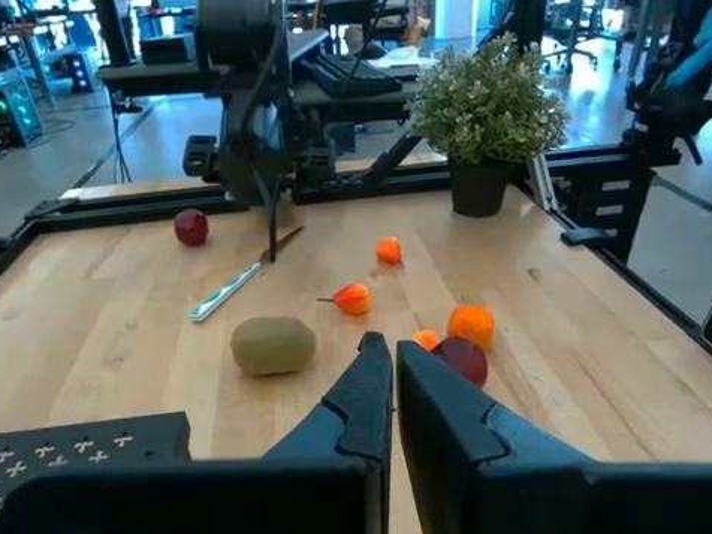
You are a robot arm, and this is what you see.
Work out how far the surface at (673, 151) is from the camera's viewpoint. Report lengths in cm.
77.7 centimeters

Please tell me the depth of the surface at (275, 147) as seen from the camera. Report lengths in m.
0.445 meters

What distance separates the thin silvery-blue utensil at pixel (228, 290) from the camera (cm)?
52.0 centimeters

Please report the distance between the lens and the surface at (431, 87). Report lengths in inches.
23.0 inches

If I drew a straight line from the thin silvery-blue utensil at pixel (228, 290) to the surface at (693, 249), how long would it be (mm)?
2302 millimeters

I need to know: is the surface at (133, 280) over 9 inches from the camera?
Yep

